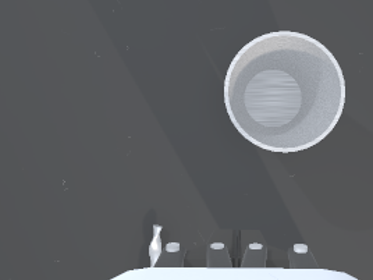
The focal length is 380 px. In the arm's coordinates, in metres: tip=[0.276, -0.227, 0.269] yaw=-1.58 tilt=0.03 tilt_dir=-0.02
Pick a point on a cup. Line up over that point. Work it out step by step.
Cup: at (284, 91)
Where the gripper would land: (237, 175)
Error right in the picture: about 0.045 m
Error up in the picture: about 0.081 m
Picture right, in the arm's axes = (cos(yaw), sin(yaw)) = (cos(-1.58), sin(-1.58)) = (-0.009, -1.000)
Picture up, in the arm's axes = (-sin(yaw), cos(yaw)) = (1.000, -0.009)
Move = error right * picture right + error up * picture up = 0.045 * (-0.009, -1.000) + 0.081 * (1.000, -0.009) = (0.081, -0.046) m
Goal = tip + move = (0.276, -0.227) + (0.081, -0.046) = (0.357, -0.273) m
Distance to move = sqrt(0.081^2 + (-0.046)^2) = 0.093 m
Already lined up (within 0.02 m)? 0.093 >= 0.02, so no
